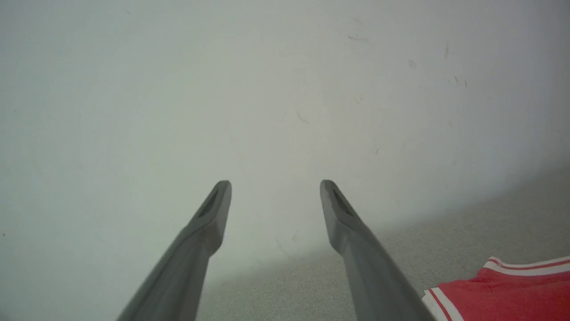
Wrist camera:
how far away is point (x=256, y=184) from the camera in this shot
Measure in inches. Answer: The distance from the camera to point (x=256, y=184) is 16.0in.
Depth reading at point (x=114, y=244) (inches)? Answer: Looking through the camera, point (x=114, y=244) is about 16.9in away.
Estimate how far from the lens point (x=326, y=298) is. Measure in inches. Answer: The scene depth at point (x=326, y=298) is 12.0in.
